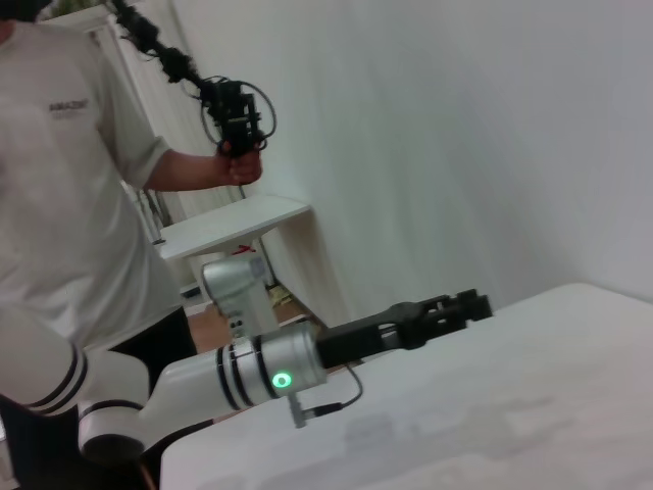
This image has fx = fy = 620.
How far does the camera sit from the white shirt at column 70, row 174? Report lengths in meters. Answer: 1.000m
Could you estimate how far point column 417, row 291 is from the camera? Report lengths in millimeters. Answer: 1406mm
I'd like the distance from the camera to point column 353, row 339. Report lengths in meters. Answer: 0.494m
